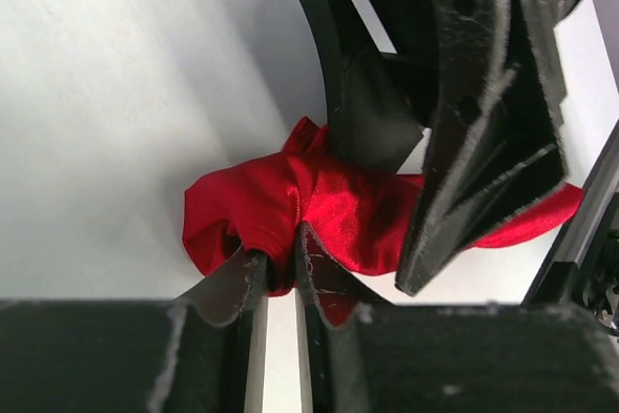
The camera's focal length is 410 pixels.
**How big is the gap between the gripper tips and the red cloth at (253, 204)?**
1.8 cm.

